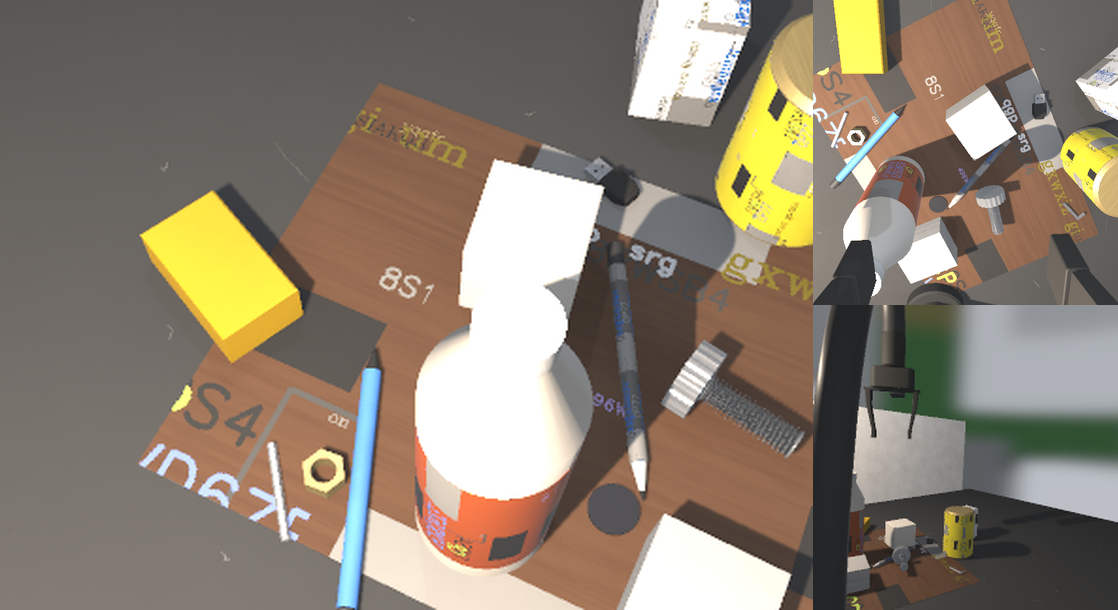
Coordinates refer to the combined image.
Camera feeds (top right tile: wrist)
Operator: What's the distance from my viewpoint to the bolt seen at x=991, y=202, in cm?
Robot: 40.0
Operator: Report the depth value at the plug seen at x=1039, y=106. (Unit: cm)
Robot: 39.1
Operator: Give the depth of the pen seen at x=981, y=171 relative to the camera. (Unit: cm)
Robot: 41.7
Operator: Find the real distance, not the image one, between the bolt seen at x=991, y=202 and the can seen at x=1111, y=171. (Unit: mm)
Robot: 149
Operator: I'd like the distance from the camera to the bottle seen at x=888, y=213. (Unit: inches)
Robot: 11.2
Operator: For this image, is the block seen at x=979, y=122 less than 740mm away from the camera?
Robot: Yes
